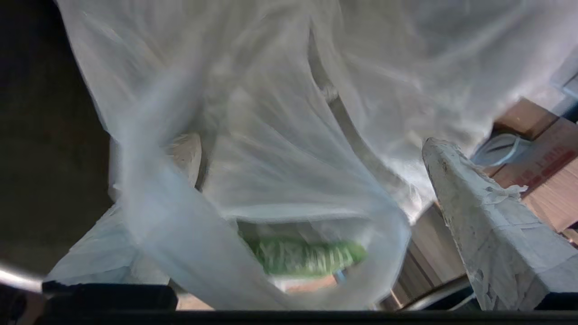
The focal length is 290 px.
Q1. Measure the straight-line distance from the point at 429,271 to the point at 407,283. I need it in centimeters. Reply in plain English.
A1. Straight-line distance, the point at 429,271 to the point at 407,283: 3.3 centimeters.

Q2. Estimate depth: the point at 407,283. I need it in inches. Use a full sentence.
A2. The point at 407,283 has a depth from the camera of 15.4 inches.

